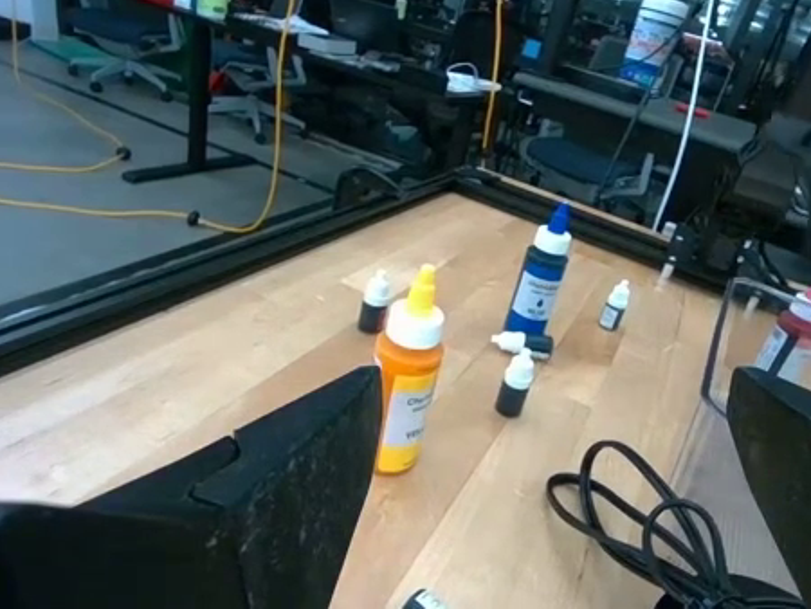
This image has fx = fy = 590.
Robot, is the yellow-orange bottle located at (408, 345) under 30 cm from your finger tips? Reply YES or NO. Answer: YES.
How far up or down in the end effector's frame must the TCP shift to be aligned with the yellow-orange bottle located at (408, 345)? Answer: Down by 2.7 in.
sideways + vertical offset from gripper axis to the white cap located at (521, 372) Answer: Right by 0.4 in; down by 5.2 in.
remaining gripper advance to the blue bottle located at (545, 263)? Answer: 13.2 in.
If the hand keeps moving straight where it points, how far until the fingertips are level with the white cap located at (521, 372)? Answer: 10.2 in.
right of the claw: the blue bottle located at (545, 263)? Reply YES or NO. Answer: YES.
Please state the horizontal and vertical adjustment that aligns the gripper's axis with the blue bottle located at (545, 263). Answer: Right by 1.3 in; down by 3.1 in.
